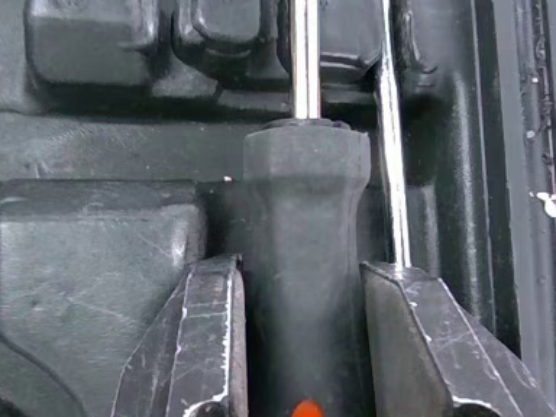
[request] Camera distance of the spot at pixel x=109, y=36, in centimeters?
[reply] 10.3cm
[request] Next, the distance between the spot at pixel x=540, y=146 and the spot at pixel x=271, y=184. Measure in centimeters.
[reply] 6.0cm
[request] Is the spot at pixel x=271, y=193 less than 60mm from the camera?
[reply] no
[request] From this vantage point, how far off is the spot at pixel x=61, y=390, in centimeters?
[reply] 9.7cm
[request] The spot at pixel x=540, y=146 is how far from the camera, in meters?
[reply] 0.115m
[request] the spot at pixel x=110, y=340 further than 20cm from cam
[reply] no
